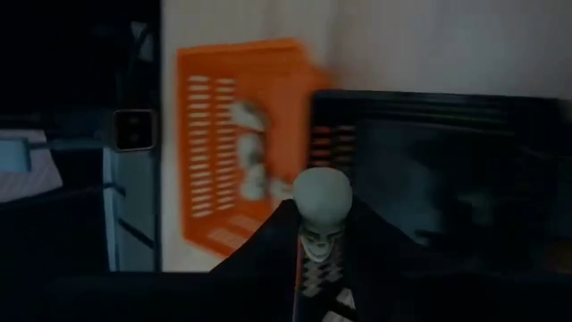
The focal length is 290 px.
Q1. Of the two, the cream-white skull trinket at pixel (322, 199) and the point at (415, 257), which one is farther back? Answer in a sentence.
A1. From the camera's viewpoint, the farther of the cream-white skull trinket at pixel (322, 199) and the point at (415, 257) is the cream-white skull trinket at pixel (322, 199).

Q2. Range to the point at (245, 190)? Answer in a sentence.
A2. The camera is separated from the point at (245, 190) by 0.242 m.

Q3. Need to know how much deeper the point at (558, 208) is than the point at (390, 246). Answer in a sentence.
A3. The range offset of the point at (558, 208) beyond the point at (390, 246) is 0.076 m.

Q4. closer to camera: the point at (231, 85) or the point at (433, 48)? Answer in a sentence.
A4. The nearer to the camera, of the point at (231, 85) and the point at (433, 48), is the point at (433, 48).

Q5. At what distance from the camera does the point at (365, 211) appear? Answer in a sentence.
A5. The picture puts the point at (365, 211) at a depth of 0.093 m.

